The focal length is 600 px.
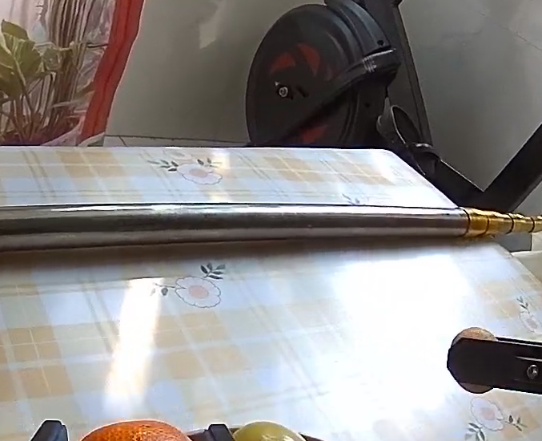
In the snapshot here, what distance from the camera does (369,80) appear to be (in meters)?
1.247

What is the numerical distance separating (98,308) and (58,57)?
69.0 cm

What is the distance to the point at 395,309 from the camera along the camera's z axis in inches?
17.45

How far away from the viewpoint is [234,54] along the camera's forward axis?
1625 millimetres

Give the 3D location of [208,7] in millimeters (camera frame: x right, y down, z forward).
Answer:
(-142, -560, 1502)

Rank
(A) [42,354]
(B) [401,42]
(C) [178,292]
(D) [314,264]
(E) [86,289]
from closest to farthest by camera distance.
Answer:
1. (A) [42,354]
2. (E) [86,289]
3. (C) [178,292]
4. (D) [314,264]
5. (B) [401,42]

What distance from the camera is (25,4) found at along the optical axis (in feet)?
2.534

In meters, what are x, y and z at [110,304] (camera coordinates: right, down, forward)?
(-0.093, 0.048, 0.334)

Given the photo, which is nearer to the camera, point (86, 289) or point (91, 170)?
point (86, 289)

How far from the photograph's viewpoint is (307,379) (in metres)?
0.345

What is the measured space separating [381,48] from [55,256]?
103.4 centimetres

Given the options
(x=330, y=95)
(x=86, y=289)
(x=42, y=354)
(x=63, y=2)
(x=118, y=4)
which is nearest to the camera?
(x=42, y=354)

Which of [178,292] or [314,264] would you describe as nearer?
[178,292]

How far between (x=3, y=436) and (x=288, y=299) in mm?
218

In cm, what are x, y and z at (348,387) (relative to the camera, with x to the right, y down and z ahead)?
(5.0, 9.9, 35.3)

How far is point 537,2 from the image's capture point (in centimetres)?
121.6

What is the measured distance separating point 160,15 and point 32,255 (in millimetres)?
1224

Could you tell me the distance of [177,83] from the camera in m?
1.576

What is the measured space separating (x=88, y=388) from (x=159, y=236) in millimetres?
131

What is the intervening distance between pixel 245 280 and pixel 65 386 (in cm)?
16.1

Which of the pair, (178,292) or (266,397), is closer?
(266,397)

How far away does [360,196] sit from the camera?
1.942 feet

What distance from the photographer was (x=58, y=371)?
0.914ft
